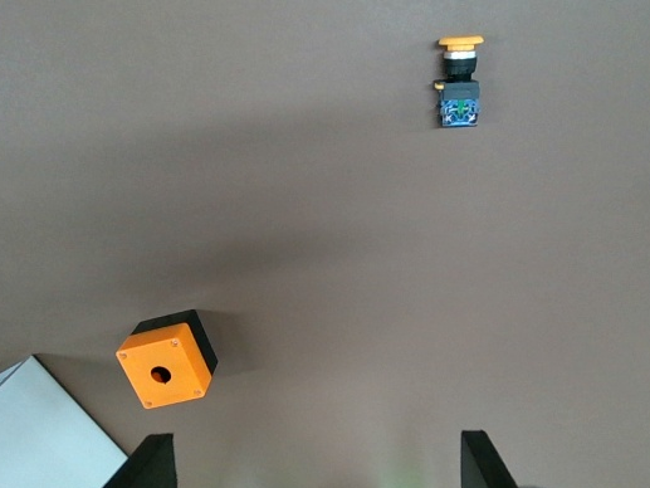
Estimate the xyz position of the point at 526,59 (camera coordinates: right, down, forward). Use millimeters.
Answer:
(189, -173, 452)

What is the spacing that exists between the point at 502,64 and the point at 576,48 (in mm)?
69

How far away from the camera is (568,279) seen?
1.732ft

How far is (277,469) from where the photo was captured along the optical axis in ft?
2.11

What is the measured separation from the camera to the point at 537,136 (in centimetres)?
47.6

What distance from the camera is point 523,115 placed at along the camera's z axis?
469 millimetres

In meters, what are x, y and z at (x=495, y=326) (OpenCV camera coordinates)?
(0.199, 0.096, 0.553)

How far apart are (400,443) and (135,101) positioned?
50.6 centimetres

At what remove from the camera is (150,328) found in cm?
54.8

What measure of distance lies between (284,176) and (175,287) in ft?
0.59

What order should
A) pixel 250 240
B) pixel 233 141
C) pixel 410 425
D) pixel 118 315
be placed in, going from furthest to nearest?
pixel 410 425
pixel 118 315
pixel 250 240
pixel 233 141

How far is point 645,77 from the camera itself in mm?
451

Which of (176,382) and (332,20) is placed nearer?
(332,20)

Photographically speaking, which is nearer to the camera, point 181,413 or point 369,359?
point 369,359

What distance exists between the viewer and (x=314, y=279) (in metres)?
0.54

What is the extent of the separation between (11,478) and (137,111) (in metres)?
0.39

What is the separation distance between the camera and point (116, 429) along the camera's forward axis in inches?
24.78

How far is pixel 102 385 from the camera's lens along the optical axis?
606 millimetres

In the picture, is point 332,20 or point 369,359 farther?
point 369,359

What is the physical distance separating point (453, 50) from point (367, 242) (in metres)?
0.20

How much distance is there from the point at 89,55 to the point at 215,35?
121 mm

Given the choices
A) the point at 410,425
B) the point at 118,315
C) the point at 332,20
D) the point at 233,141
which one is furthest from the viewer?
the point at 410,425

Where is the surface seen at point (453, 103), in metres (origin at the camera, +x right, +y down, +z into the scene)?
(0.117, -0.128, 0.443)
